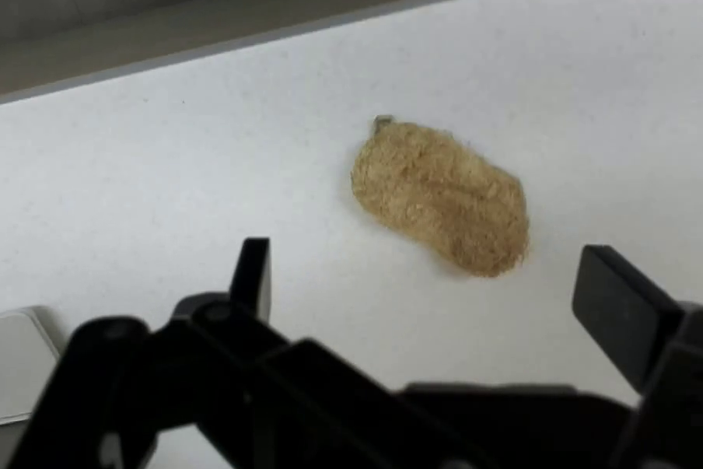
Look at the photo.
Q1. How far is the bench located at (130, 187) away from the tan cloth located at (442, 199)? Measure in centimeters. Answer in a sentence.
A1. The vector from the bench located at (130, 187) to the tan cloth located at (442, 199) has a length of 21.0 cm.

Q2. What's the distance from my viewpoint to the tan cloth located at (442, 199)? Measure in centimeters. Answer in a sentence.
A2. The tan cloth located at (442, 199) lies at roughly 37.1 cm from the camera.

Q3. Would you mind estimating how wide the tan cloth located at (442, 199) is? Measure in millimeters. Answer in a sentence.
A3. Side to side, the width of the tan cloth located at (442, 199) is about 74 mm.

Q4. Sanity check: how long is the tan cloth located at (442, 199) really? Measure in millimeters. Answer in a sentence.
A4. The longest side of the tan cloth located at (442, 199) is approximately 130 mm.

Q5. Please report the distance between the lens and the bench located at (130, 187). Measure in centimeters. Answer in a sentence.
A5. The camera sees the bench located at (130, 187) at a depth of 39.0 cm.

